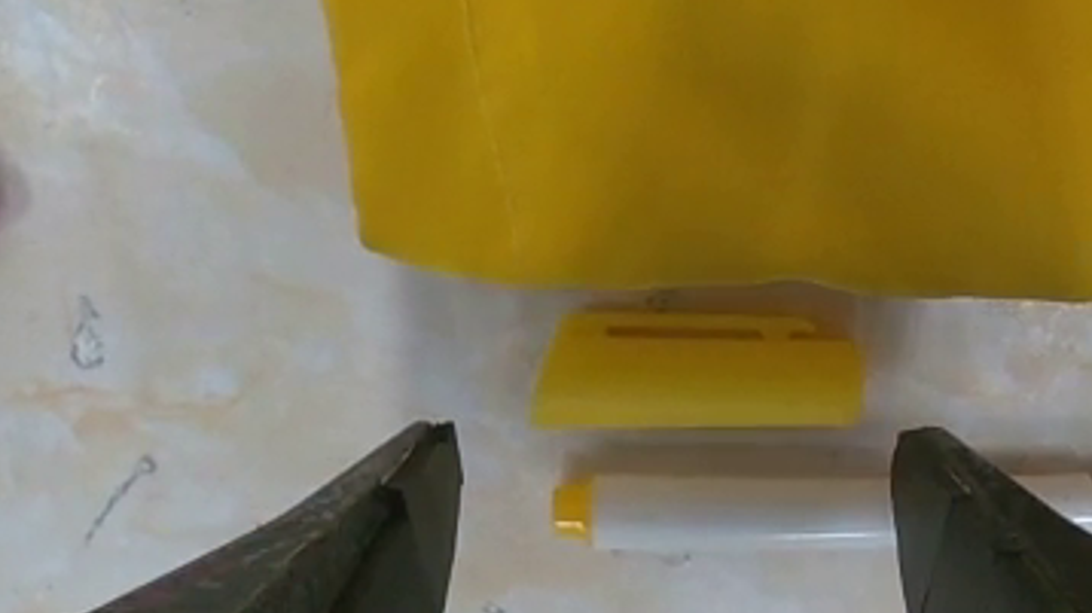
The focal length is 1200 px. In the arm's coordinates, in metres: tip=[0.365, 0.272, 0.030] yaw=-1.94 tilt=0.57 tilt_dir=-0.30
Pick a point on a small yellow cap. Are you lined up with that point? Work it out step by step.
Small yellow cap: at (574, 495)
Where the gripper would land: (678, 427)
Offset right in the image ~ -0.014 m
Offset up in the image ~ -0.013 m
Image right, in the arm's axes = (cos(yaw), sin(yaw)) = (cos(-1.94), sin(-1.94)) = (-0.361, -0.933)
Image up, in the arm's axes = (-sin(yaw), cos(yaw)) = (0.933, -0.361)
Move = offset right * image right + offset up * image up = -0.014 * (-0.361, -0.933) + (-0.013) * (0.933, -0.361) = (-0.007, 0.018) m
Goal = tip + move = (0.365, 0.272) + (-0.007, 0.018) = (0.358, 0.290) m
Distance to move = sqrt((-0.007)**2 + 0.018**2) = 0.019 m
Lined up (within 0.02 m)? 0.019 < 0.02, so yes
